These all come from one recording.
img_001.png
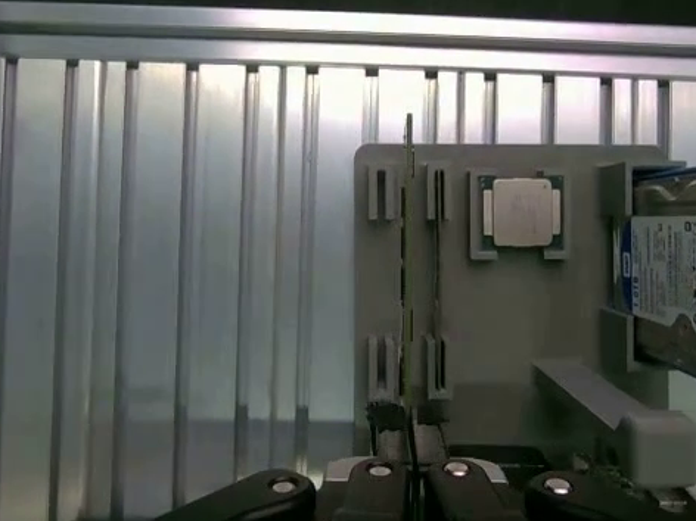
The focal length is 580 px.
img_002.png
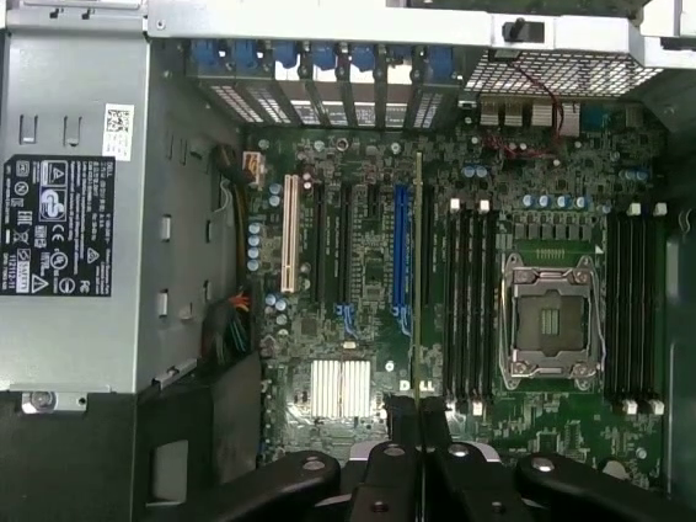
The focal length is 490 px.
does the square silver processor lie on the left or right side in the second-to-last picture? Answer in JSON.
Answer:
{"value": "right"}
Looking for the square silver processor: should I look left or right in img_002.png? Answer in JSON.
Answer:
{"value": "right"}
